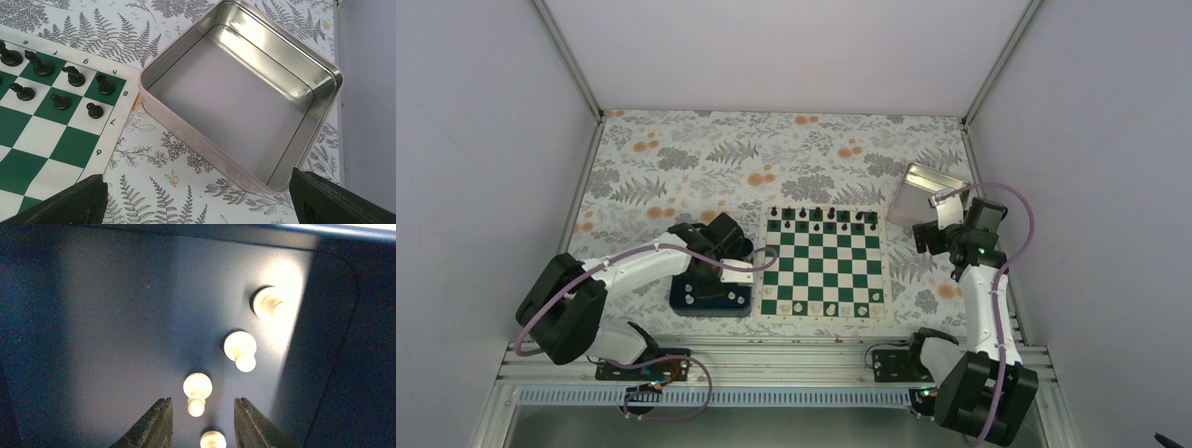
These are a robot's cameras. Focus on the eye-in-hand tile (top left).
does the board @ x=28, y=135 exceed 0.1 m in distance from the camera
yes

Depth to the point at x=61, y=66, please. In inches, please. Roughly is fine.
9 in

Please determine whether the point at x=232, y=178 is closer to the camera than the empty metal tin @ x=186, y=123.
no

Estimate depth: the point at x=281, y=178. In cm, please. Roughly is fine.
21 cm

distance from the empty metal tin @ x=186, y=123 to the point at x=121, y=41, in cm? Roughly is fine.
16 cm

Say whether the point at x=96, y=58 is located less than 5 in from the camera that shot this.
no

